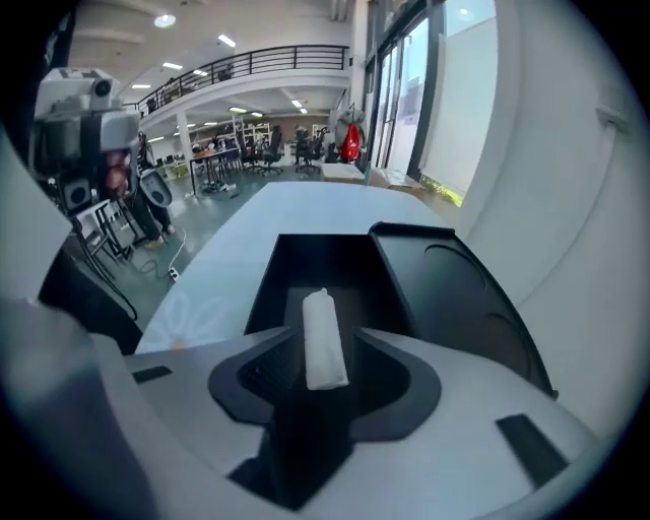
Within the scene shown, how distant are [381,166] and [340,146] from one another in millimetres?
935

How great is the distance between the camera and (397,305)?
11.9 centimetres

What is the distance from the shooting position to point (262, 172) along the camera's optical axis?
3.587 meters

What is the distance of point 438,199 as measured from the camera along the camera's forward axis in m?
1.086

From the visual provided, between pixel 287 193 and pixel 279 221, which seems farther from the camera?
pixel 287 193

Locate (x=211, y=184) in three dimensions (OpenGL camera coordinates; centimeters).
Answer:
(-241.6, 153.8, -268.5)

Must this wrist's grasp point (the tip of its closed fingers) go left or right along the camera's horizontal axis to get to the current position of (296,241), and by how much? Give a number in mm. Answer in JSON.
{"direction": "left", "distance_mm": 30}

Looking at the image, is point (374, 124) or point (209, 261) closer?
point (209, 261)

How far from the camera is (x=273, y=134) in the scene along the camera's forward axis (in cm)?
292.6

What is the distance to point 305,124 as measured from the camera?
162.24 inches

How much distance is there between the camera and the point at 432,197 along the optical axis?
1139mm

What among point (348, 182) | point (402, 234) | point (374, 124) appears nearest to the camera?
point (402, 234)

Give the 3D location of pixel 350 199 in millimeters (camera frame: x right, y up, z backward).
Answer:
(84, 178, -463)

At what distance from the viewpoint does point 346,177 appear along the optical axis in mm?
884

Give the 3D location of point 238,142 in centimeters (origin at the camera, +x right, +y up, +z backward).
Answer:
(-246.8, 325.1, -346.5)

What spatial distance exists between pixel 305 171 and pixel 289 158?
144.6 centimetres

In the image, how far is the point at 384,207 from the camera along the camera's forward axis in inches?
17.08

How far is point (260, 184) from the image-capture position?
9.636 ft

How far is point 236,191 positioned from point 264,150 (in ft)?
5.098

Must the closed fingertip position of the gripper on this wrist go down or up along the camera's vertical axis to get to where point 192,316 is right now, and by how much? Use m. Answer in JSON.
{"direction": "down", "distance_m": 0.027}

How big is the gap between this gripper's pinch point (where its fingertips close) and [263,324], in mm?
58

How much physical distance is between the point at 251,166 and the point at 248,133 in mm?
1774

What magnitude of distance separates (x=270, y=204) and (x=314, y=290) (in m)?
0.310

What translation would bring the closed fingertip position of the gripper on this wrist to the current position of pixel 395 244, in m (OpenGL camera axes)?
(0.091, 0.067, -0.065)

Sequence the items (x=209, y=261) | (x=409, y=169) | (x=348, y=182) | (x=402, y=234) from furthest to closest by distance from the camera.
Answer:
(x=409, y=169), (x=348, y=182), (x=209, y=261), (x=402, y=234)

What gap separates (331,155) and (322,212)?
364.8 cm

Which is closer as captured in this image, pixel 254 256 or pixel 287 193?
pixel 254 256
